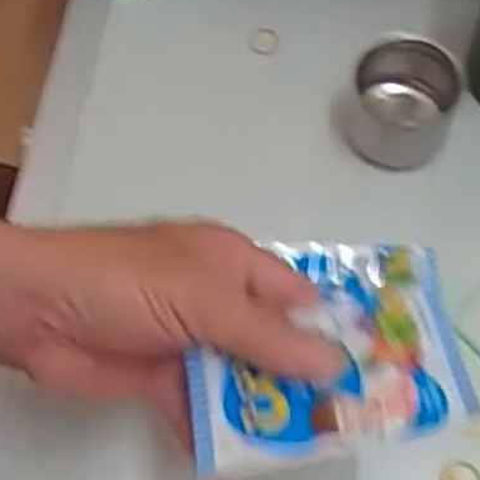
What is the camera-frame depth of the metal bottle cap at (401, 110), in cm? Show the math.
Opposite edges: (426, 37), (375, 166)
True span parallel to the image plane: about 7.8 cm
Span in pixels = sqrt((426 - 375)^2 + (166 - 37)^2) = 139 px
Focal length: about 890 px
Depth = focal length * true span / span in pixels = 890 * 7.8 / 139 = 49.9 cm
